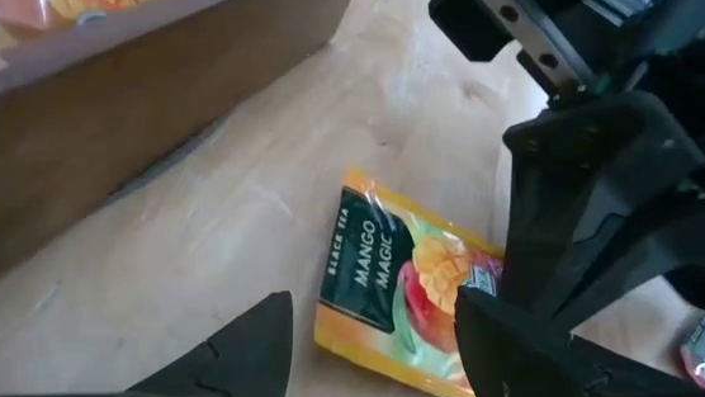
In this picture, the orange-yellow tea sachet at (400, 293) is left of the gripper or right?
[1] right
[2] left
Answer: 1
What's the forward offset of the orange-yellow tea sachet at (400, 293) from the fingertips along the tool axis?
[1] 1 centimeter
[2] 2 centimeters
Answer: 2
